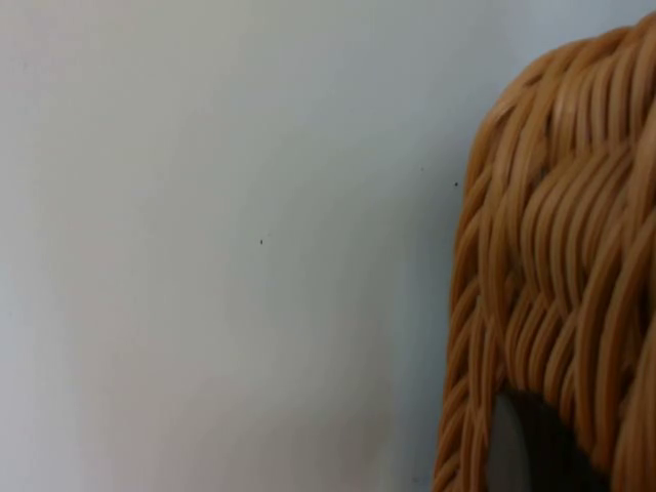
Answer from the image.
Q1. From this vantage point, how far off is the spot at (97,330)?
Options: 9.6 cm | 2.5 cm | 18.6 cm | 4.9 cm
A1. 18.6 cm

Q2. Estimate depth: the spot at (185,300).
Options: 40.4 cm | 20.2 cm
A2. 20.2 cm

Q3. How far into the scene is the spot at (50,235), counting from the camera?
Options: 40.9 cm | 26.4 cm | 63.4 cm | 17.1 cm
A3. 17.1 cm

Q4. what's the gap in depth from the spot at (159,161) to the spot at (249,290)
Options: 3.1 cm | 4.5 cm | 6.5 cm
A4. 3.1 cm

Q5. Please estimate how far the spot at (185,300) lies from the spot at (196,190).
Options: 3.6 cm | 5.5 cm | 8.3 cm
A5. 3.6 cm

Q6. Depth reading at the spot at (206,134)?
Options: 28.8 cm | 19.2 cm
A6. 19.2 cm

